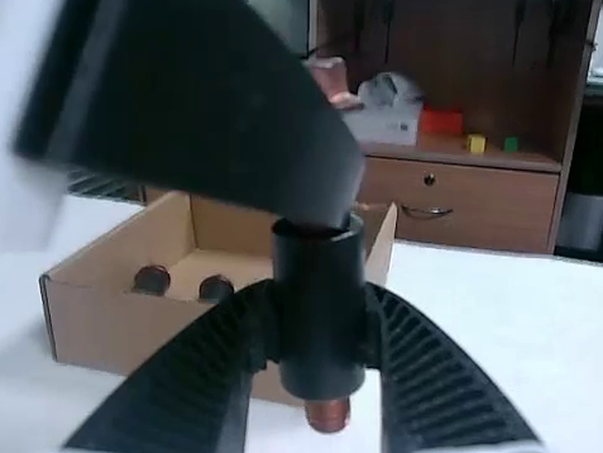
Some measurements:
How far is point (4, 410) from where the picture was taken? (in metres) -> 0.269 m.
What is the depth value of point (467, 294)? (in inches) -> 15.0 in.
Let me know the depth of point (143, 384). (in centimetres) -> 9.8 cm.
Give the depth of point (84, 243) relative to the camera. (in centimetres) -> 45.2 cm.
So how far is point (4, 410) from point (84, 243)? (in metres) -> 0.199 m.
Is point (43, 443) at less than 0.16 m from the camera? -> No.
